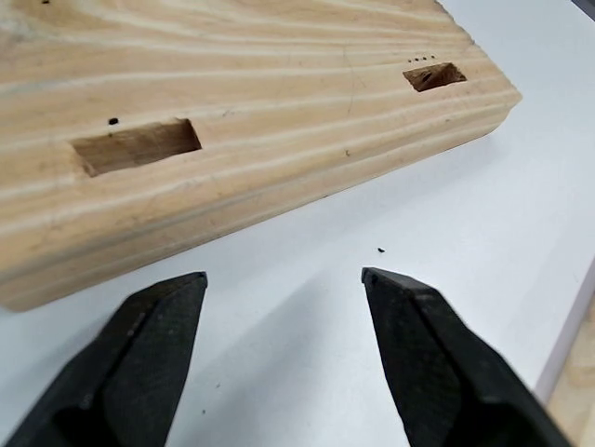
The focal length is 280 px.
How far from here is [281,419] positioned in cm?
9.6

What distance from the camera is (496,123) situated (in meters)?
0.169

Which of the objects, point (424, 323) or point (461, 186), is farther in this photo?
point (461, 186)

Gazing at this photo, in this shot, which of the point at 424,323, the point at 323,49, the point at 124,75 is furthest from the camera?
the point at 323,49

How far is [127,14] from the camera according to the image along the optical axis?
0.102 metres

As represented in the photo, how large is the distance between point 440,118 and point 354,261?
78mm

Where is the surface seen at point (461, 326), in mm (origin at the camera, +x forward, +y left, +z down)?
(61, -36, 17)

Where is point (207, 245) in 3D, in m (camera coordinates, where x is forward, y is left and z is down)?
(0.115, 0.035, -0.001)

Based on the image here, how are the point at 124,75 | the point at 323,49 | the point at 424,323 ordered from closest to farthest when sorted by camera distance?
the point at 424,323
the point at 124,75
the point at 323,49

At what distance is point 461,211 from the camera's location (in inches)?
5.98

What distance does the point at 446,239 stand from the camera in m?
0.143

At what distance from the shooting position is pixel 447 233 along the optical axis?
0.145 metres

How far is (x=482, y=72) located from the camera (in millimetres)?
156

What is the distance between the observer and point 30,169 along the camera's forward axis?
75mm

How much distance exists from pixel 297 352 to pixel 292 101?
0.096m

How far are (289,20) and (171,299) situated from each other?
0.133 m

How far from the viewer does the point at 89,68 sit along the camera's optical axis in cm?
8.9

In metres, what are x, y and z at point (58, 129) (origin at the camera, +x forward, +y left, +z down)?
(0.080, 0.067, -0.034)

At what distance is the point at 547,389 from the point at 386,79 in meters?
0.157

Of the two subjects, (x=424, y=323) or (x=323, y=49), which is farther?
(x=323, y=49)

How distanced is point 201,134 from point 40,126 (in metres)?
0.044

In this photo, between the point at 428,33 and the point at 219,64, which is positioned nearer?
the point at 219,64

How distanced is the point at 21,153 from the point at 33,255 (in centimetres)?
3.0
